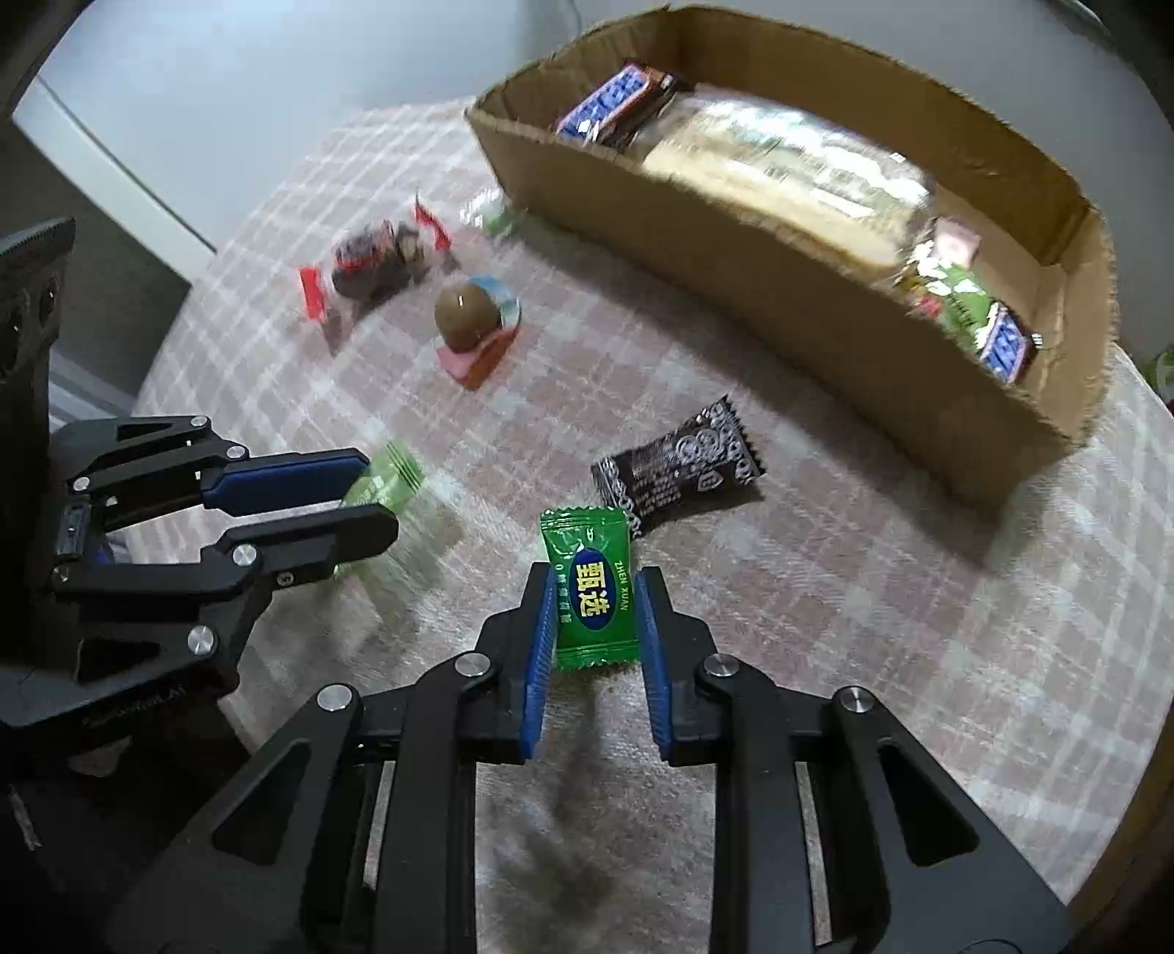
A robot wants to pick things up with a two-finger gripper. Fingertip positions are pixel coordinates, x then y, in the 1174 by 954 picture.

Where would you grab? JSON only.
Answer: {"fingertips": [[426, 321], [524, 310]]}

